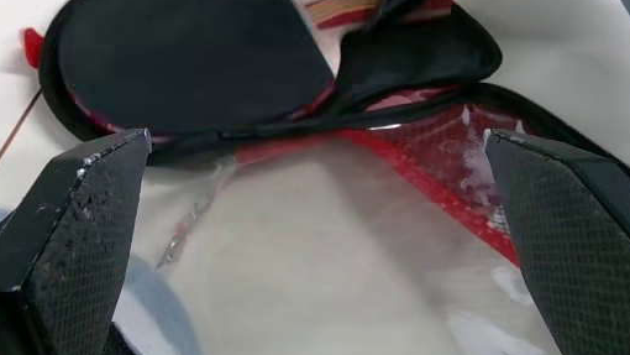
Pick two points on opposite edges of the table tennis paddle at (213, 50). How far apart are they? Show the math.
Real span ≈ 17.8 cm
Opposite edges: (41, 50), (339, 50)
Apparent span = 339 − 41 = 298 px
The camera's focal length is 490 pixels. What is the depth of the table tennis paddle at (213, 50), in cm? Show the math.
Depth = focal length × real span ÷ apparent span = 490 × 17.8 ÷ 298 = 29.3 cm
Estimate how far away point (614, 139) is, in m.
0.28
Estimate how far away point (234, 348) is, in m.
0.19
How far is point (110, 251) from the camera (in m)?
0.08
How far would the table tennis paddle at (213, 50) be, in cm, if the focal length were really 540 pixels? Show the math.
Depth = focal length × real span ÷ apparent span = 540 × 17.8 ÷ 298 = 32.3 cm
